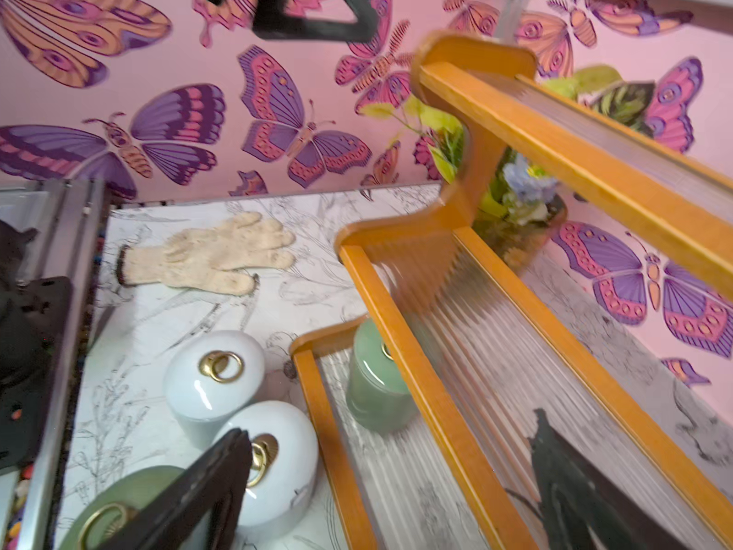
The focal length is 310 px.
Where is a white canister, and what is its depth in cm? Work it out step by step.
Pixel: (215, 373)
Opposite edges: (179, 350), (241, 408)
Size in pixels = sqrt((241 - 179)^2 + (408 - 350)^2) = 85 px
Actual size ≈ 7.1 cm
Depth = focal length * actual size / size in pixels = 310 * 7.1 / 85 = 25.9 cm
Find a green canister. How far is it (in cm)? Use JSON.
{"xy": [383, 407], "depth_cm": 26.7}
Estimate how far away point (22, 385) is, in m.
0.28
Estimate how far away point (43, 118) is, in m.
0.43
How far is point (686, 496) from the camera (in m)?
0.18
